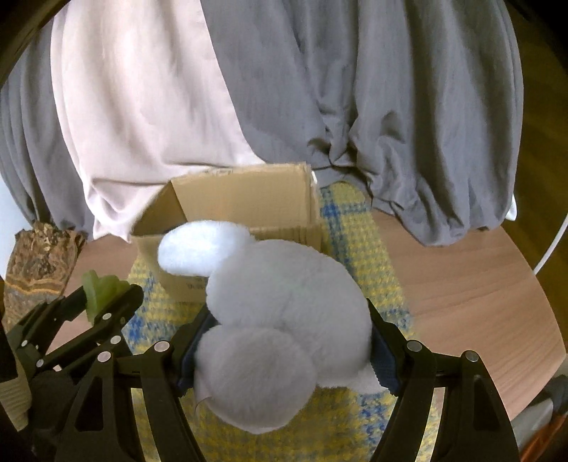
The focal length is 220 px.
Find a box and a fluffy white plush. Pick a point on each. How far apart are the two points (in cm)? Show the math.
Box: pixel (275, 199), depth: about 35.3 cm
Fluffy white plush: pixel (196, 247), depth: about 10.7 cm
Gap in the image plane: about 8.0 cm
Depth gap = 35.3 - 10.7 = 24.6 cm
Total distance = sqrt(gap in the image plane^2 + depth gap^2) = sqrt(8.0^2 + 24.6^2) = 25.9 cm
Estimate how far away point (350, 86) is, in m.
0.371
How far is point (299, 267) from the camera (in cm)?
9.5
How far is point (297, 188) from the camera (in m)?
0.338
